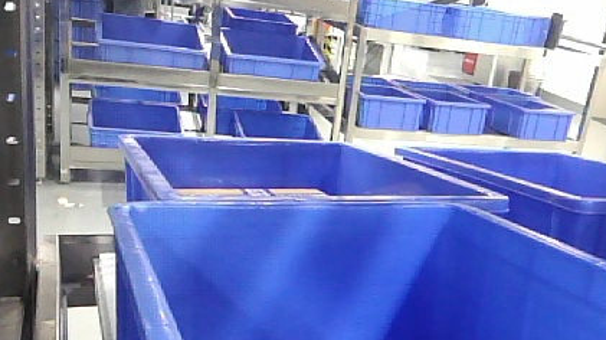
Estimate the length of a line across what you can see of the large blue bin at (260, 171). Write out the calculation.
Real size: about 37.2 cm
Edges: (126, 167), (454, 177)
Size in the image = sqrt((454 - 126)^2 + (177 - 167)^2) = 328 px
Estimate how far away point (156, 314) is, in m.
0.340
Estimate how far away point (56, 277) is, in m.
0.854
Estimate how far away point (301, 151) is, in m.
1.079
